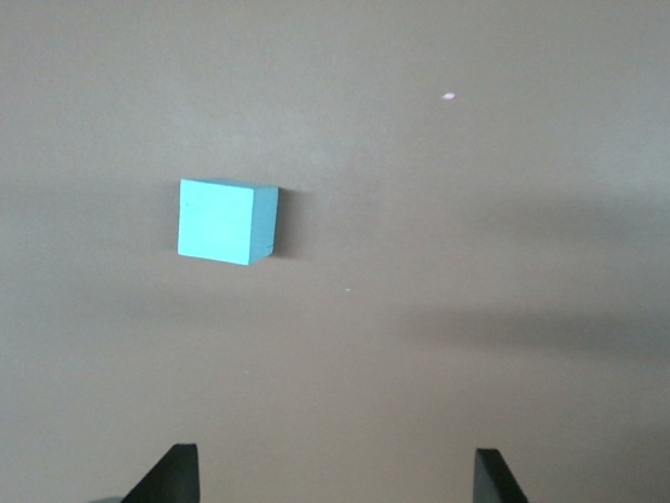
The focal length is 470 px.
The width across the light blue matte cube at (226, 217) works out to 3.0 in.
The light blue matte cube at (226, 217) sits 14.0 in from the camera.
